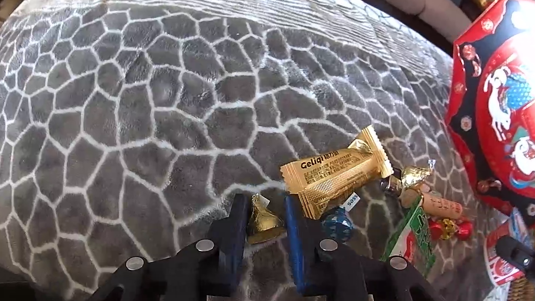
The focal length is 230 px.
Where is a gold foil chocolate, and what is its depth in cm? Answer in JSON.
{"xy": [265, 226], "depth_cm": 11.0}
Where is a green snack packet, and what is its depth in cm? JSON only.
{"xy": [410, 241], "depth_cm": 12.7}
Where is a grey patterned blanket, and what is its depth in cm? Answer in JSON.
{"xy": [151, 86], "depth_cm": 13.9}
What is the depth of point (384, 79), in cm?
21.2
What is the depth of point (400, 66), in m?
0.235
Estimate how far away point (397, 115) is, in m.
0.198
